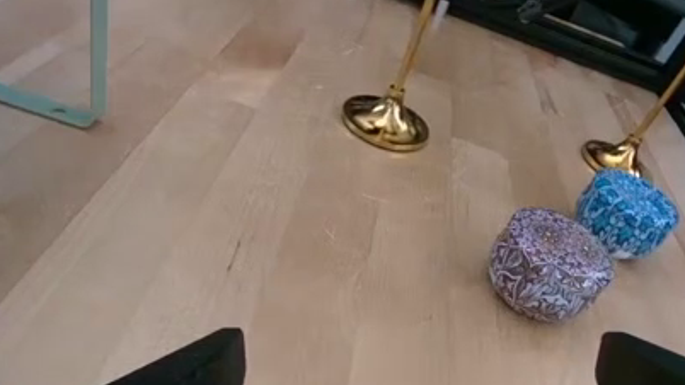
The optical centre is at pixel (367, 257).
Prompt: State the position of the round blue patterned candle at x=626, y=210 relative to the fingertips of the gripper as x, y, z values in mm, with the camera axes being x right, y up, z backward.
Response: (162, 51, -257)

